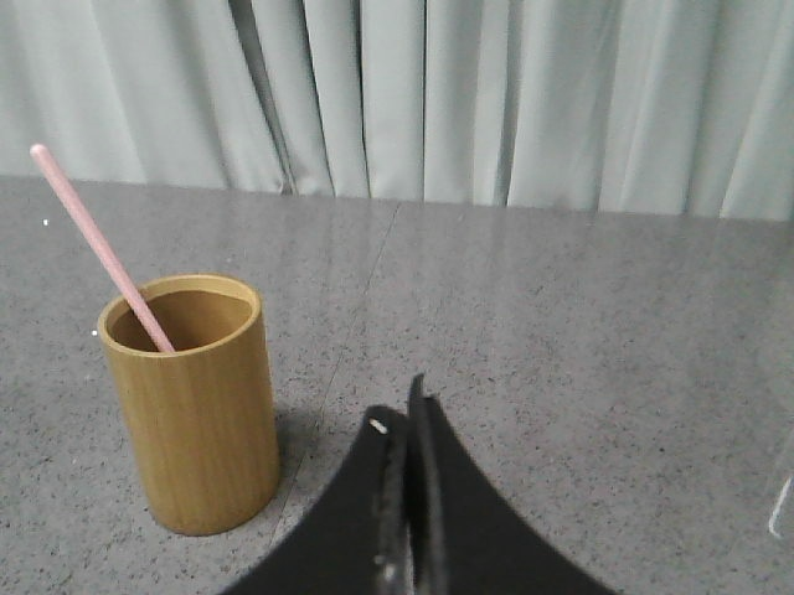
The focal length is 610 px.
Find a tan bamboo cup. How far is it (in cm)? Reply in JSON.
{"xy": [191, 403], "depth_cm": 30.8}
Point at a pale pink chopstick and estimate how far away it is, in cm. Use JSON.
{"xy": [99, 247], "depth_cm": 32.3}
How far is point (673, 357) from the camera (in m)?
0.505
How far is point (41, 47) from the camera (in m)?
0.781
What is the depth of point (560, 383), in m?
0.477
